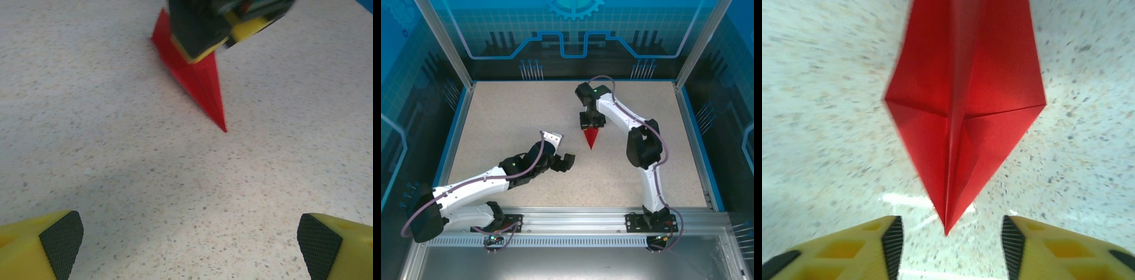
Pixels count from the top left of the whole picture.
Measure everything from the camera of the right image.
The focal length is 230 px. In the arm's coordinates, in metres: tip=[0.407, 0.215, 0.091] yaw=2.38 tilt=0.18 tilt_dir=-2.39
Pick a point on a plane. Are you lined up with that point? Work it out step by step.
Plane: pixel (963, 105)
Where the gripper would land: (951, 169)
Offset right in the picture: about 0.007 m
Offset up in the picture: about 0.042 m
Picture right, in the arm's axes = (cos(yaw), sin(yaw)) = (cos(2.38), sin(2.38)) = (-0.724, 0.690)
Picture up, in the arm's axes = (-sin(yaw), cos(yaw)) = (-0.690, -0.724)
Move = offset right * picture right + offset up * picture up = 0.007 * (-0.724, 0.690) + 0.042 * (-0.690, -0.724) = (-0.034, -0.026) m
Target = tip + move = (0.407, 0.215) + (-0.034, -0.026) = (0.373, 0.189) m
Length of the move = sqrt((-0.034)^2 + (-0.026)^2) = 0.043 m
Lined up (within 0.02 m)? 0.043 >= 0.02, so no
